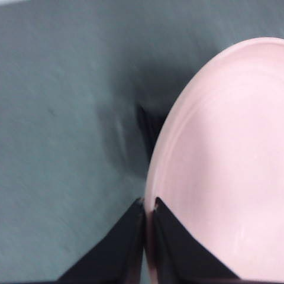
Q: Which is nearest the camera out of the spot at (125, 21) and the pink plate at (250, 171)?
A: pink plate at (250, 171)
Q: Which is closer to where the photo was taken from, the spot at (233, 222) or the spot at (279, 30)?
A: spot at (233, 222)
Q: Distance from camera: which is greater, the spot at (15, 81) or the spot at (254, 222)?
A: spot at (15, 81)
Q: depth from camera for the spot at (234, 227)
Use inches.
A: 6.2
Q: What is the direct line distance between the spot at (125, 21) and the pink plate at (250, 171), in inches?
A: 18.9
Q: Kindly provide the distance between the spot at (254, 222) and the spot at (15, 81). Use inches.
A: 19.7
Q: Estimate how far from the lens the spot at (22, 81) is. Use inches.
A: 20.5
